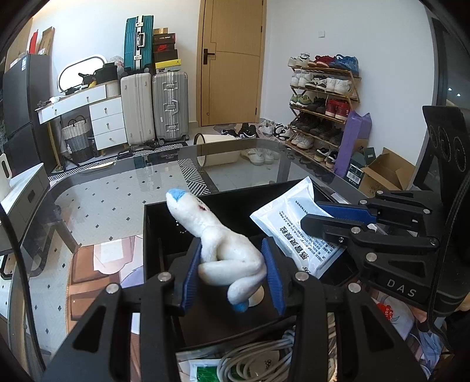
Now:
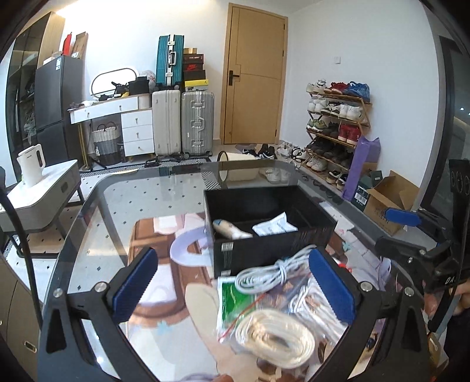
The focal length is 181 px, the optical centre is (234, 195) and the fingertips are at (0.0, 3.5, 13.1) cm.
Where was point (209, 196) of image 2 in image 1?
[151, 214]
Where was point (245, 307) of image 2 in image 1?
out of view
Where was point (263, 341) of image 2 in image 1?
out of view
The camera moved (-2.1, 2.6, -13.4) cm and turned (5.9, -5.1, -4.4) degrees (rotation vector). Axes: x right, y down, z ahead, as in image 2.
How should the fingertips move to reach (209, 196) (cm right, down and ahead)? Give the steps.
Match in image 1: (151, 214)
Lens distortion: too large to triangulate
Estimated depth ≈ 28.4 cm
Right of the camera = (x - centre x) · depth / focal length = (209 - 234) · 28.4 / 181 = -3.9 cm
Down from the camera = (y - centre y) · depth / focal length = (196 - 195) · 28.4 / 181 = 0.2 cm
Offset = (right, down, depth) - fingertips = (-3.9, 0.2, 28.4) - (0.0, 3.5, 13.1) = (-3.9, -3.3, 15.3) cm
If I closed now, would that point be between the fingertips? no
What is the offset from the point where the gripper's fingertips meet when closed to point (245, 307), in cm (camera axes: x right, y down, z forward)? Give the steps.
Match in image 1: out of view, so can't triangulate
Estimated depth ≈ 17.1 cm
Right of the camera ≈ 1.3 cm
Down from the camera ≈ 12.3 cm
Offset = (right, down, depth) - fingertips = (1.3, 12.3, 17.1) - (0.0, 3.5, 13.1) = (1.3, 8.8, 4.0) cm
If I closed now, would that point be between the fingertips? no
